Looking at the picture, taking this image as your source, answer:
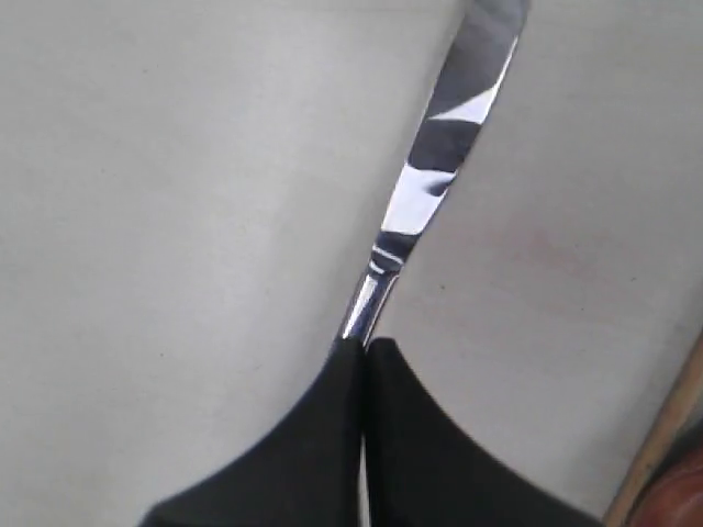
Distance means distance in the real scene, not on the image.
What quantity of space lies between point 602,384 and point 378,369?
0.103 m

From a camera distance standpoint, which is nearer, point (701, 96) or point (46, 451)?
point (701, 96)

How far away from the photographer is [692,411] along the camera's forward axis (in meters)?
0.163

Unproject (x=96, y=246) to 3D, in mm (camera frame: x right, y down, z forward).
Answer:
(-83, 2, 177)

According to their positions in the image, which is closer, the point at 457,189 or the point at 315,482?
the point at 315,482

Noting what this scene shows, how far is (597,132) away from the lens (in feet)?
0.495

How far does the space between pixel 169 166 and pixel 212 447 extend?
0.099m

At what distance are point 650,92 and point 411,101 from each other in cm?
6.4

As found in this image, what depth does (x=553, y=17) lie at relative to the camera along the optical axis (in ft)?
0.476

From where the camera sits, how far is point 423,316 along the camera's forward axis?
0.170 meters

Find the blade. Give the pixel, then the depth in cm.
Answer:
[441, 175], 15.8 cm

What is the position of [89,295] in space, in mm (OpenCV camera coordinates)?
(-87, 18, 182)

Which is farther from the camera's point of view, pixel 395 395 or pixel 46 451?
pixel 46 451

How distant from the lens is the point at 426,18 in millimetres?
149

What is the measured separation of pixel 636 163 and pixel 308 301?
104 mm

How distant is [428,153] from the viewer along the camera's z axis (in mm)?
156

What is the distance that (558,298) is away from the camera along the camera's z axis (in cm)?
16.4

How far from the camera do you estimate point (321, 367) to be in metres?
0.179
